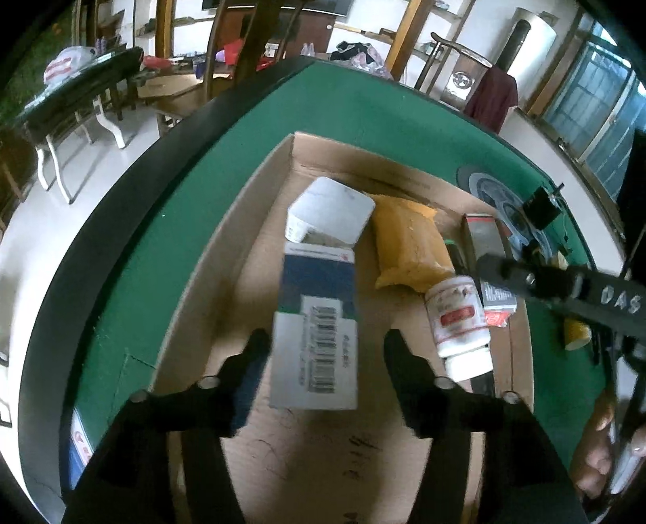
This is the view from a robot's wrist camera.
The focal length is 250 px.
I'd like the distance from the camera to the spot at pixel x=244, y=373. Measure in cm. 8.0 cm
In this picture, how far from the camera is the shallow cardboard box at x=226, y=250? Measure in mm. 118 mm
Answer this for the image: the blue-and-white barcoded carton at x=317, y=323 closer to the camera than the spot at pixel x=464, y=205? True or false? True
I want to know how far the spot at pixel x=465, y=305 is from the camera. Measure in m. 0.122 m
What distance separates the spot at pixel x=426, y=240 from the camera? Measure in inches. 5.8 in
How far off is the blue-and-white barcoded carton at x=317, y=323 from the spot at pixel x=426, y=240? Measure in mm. 92 mm
